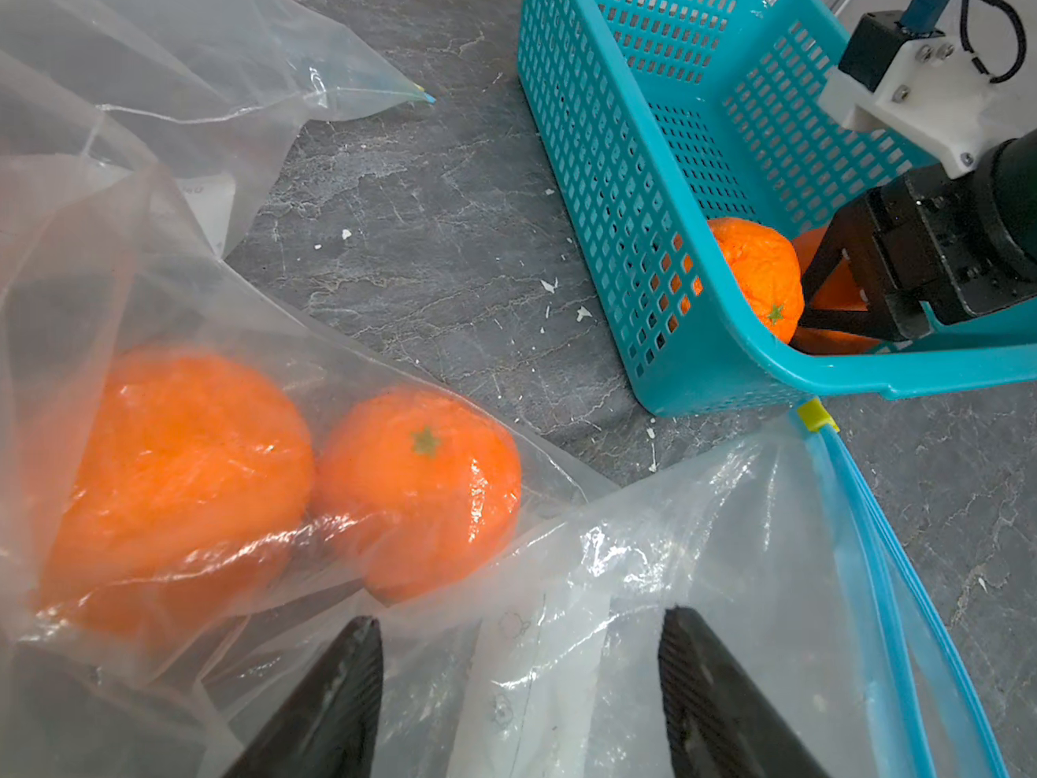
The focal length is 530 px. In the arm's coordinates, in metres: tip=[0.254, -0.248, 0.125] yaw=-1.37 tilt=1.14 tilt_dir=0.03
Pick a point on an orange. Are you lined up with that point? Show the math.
Orange: pixel (835, 287)
Spot straight below the gripper: (407, 705)
Gap right in the image ~ 0.183 m
Gap up in the image ~ 0.170 m
Image right, in the arm's axes = (cos(yaw), sin(yaw)) = (cos(-1.37), sin(-1.37)) = (0.199, -0.980)
Image up, in the arm's axes = (-sin(yaw), cos(yaw)) = (0.980, 0.199)
Move = gap right * image right + gap up * image up = 0.183 * (0.199, -0.980) + 0.170 * (0.980, 0.199) = (0.203, -0.146) m
Goal = tip + move = (0.254, -0.248) + (0.203, -0.146) = (0.457, -0.394) m
Distance to move = sqrt(0.203**2 + (-0.146)**2) = 0.250 m
Lined up (within 0.02 m)? 0.250 >= 0.02, so no
